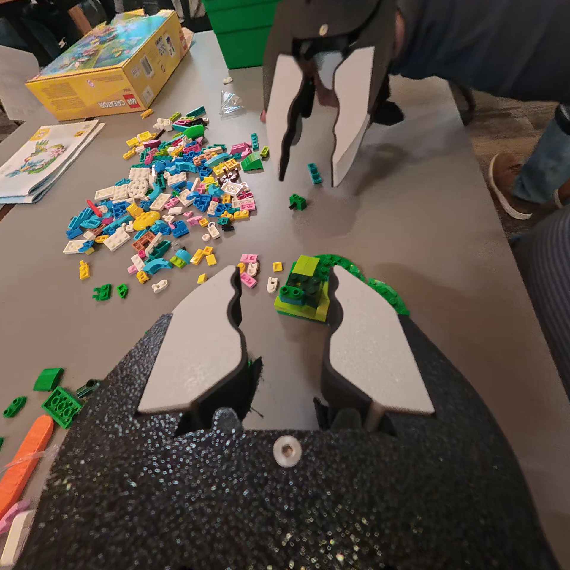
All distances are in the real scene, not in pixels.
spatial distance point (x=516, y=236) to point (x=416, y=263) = 0.178 metres
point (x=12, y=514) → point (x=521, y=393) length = 0.324 metres
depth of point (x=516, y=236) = 0.275 metres
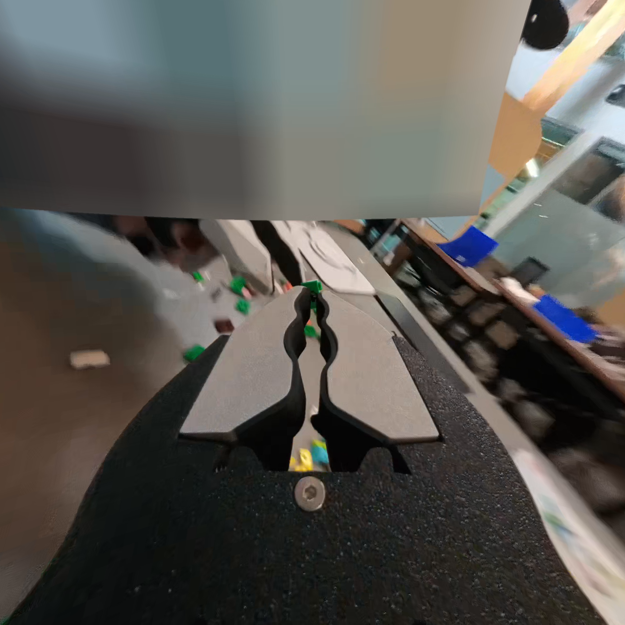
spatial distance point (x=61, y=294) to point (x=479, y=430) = 0.261 metres
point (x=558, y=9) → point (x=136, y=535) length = 2.355 metres
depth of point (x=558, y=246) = 3.007 metres
